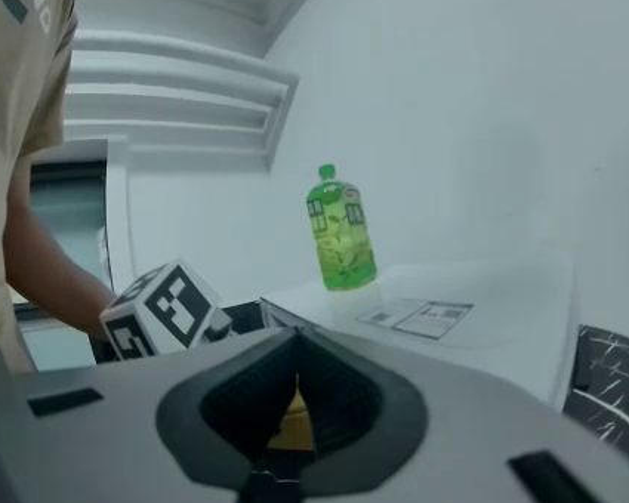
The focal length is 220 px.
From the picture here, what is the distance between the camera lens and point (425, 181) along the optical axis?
704 millimetres

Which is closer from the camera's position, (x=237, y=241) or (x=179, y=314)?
(x=179, y=314)

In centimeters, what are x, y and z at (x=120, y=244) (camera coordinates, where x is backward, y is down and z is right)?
(-89.6, 0.1, -96.0)

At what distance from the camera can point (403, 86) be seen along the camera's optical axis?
663 mm

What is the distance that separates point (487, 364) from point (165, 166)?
4.825 feet

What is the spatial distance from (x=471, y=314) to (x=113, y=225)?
1346 mm

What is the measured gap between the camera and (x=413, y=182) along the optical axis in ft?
2.425

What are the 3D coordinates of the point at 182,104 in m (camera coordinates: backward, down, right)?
(-1.021, -0.859, -0.790)

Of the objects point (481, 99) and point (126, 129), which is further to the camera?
point (126, 129)

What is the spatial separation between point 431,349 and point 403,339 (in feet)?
0.089

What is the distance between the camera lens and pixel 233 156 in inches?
51.98

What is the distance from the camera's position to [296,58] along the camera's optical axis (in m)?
1.041

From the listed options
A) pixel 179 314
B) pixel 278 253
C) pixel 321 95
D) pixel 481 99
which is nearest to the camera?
pixel 179 314

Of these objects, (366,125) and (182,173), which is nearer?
(366,125)

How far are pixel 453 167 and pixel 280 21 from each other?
1.712 m

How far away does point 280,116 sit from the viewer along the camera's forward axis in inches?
49.20

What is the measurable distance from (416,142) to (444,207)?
0.814 feet

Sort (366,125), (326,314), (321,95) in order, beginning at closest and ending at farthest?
(326,314) → (366,125) → (321,95)

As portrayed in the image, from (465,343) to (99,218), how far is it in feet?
5.606

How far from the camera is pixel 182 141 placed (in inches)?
44.42

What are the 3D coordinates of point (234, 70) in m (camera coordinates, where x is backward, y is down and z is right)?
(-0.873, -0.921, -0.408)

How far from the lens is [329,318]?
0.248 metres

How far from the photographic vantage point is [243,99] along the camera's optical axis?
44.69 inches
